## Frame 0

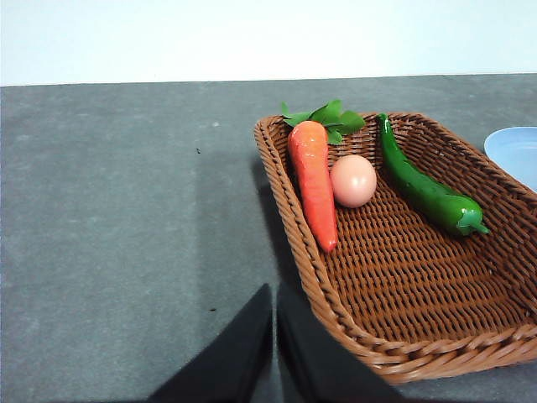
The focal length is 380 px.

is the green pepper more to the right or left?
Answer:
right
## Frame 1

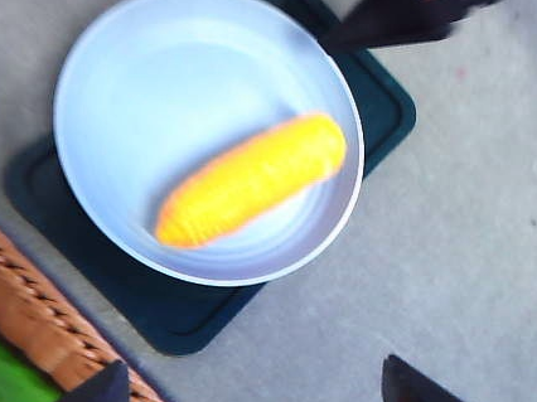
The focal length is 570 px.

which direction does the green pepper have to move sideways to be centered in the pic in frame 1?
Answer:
right
